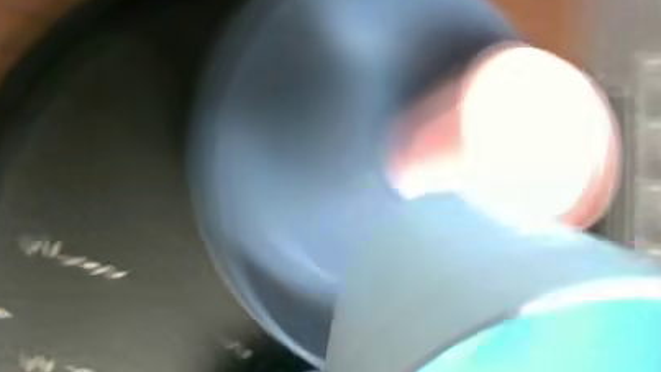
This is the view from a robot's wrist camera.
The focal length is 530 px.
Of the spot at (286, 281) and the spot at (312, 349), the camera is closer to the spot at (312, 349).
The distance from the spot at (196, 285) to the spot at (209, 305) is 0.5 inches.
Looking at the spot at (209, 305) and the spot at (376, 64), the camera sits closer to the spot at (209, 305).
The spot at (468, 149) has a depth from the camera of 9.1 inches.
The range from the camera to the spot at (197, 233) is 9.9 inches.
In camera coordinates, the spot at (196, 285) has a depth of 9.8 inches.
